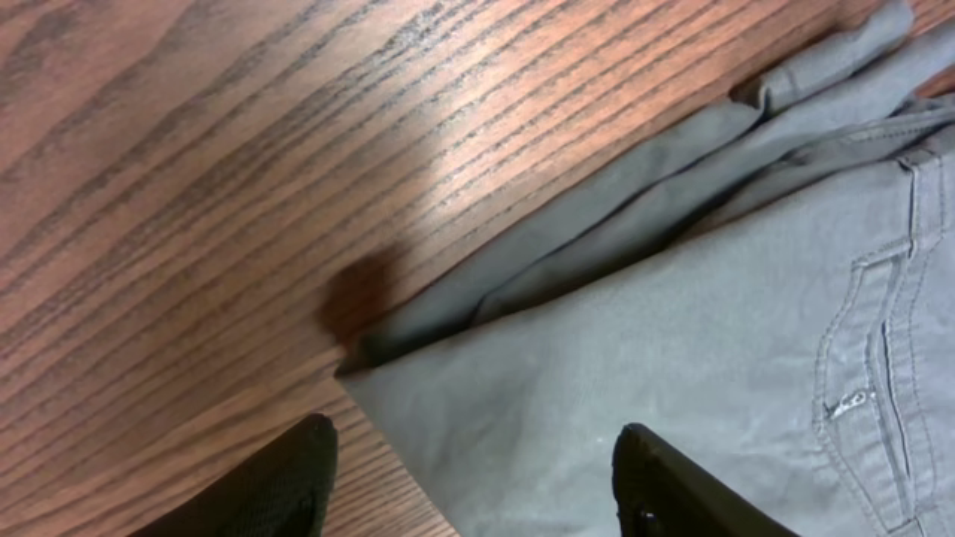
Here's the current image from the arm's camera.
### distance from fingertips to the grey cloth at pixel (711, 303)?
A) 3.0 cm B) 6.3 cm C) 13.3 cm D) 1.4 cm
C)

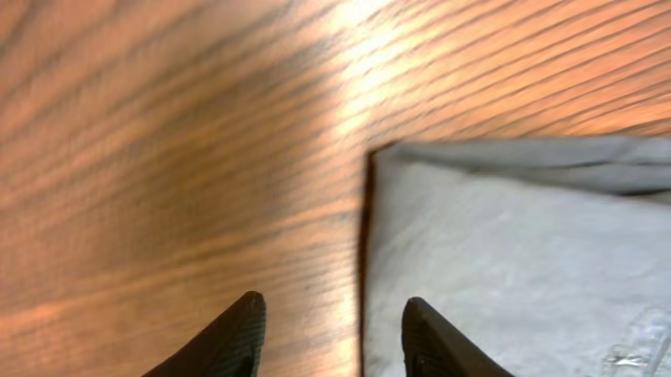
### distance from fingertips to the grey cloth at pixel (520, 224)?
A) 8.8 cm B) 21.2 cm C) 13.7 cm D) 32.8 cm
C)

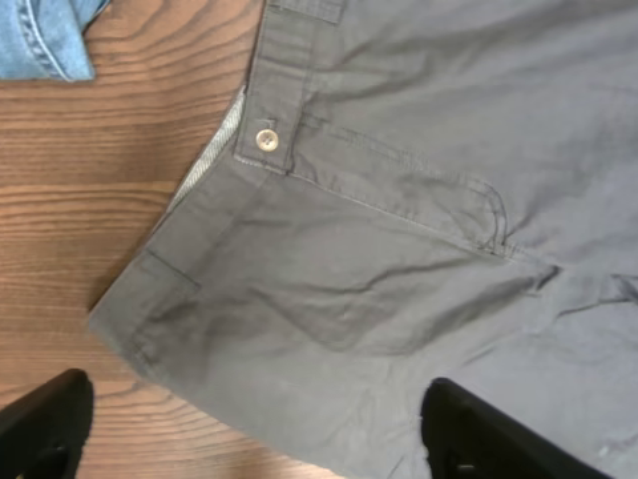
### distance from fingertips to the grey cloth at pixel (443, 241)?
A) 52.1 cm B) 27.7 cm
B)

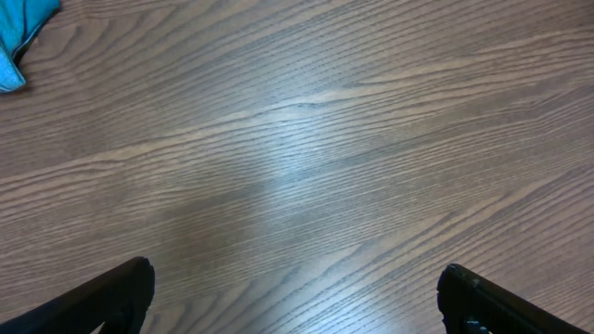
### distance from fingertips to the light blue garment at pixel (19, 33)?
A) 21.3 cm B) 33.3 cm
B)

